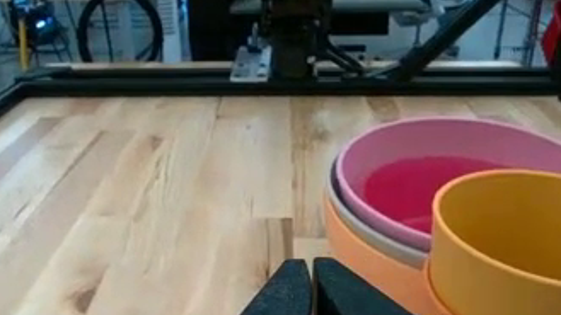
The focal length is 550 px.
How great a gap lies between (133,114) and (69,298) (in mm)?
362

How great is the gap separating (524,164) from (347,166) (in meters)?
0.117

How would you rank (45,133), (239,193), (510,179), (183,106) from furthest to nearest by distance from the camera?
(183,106) > (45,133) > (239,193) > (510,179)

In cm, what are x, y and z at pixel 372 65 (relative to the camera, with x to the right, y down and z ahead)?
(13.1, -13.1, 80.6)

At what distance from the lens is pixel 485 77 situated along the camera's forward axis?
2.522ft

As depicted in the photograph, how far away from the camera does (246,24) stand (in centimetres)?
103.1

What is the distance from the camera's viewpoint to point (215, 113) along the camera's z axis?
0.682 m

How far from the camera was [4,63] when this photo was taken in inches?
141.76

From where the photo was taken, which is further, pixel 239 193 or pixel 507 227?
pixel 239 193

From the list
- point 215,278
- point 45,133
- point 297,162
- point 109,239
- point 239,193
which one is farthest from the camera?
point 45,133

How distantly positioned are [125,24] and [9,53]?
7.258 ft

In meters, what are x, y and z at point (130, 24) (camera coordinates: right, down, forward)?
(-0.506, -0.446, 1.869)

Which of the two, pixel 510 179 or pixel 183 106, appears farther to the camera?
pixel 183 106

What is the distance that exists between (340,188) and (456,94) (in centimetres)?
48.6

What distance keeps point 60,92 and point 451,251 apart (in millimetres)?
679

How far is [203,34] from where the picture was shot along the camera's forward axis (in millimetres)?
1056

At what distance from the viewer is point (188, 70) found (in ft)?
2.641

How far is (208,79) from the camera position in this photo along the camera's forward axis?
2.535 ft

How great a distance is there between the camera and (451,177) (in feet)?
1.250

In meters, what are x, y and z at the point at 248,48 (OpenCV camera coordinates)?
(-0.051, -0.168, 0.865)

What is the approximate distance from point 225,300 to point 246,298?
0.013 meters

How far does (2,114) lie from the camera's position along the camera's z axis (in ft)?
2.247

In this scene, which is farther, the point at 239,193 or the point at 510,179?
the point at 239,193
